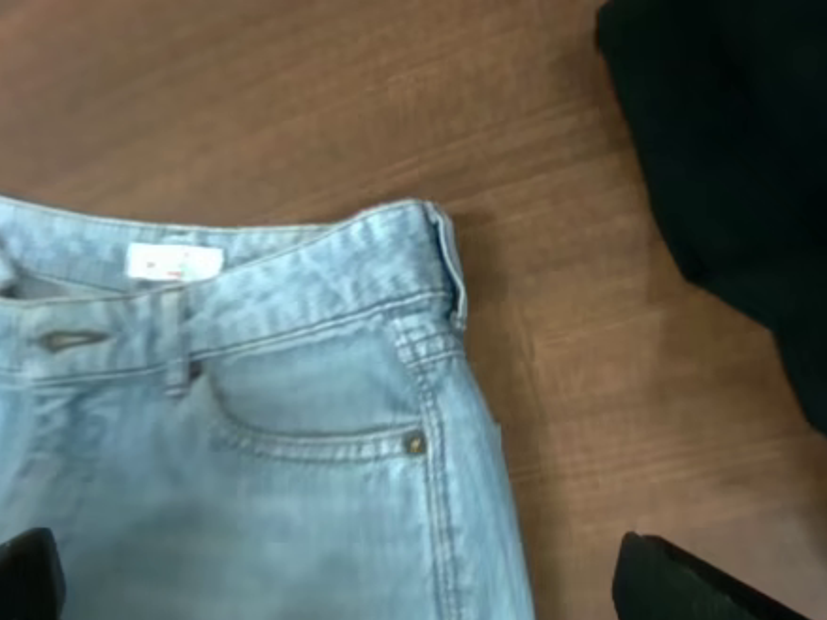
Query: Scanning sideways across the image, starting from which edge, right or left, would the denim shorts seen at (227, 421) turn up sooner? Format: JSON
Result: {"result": "left"}
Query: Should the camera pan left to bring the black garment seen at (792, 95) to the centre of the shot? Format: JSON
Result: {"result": "no"}
